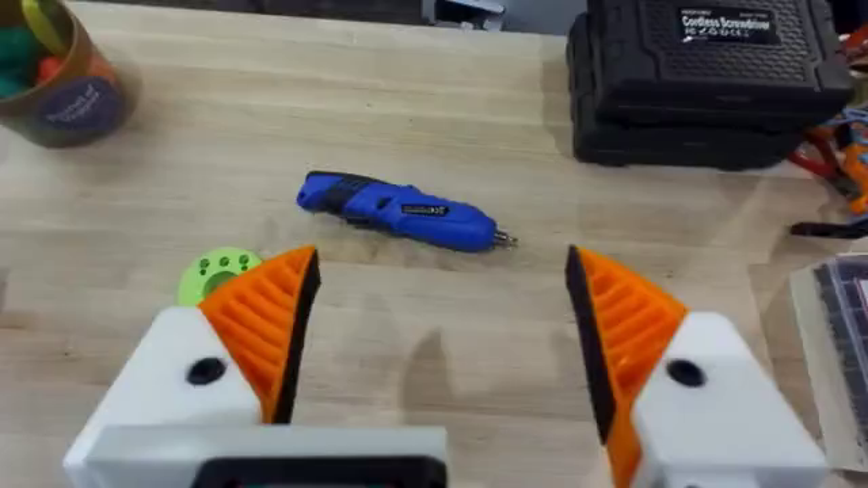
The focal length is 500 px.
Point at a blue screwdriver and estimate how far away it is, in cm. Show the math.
Location: (400, 210)
Edge pixels: (303, 186), (511, 237)
Span in pixels = √((511 − 303)² + (237 − 186)²) = 214 px
Physical span ≈ 22.1 cm
Distance from the camera = focal length × physical span ÷ span in pixels = 500 × 22.1 ÷ 214 = 51.6 cm
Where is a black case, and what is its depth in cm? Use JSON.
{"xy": [705, 68], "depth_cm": 45.3}
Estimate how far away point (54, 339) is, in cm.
48.0
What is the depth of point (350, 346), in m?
0.484
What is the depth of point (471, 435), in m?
0.459
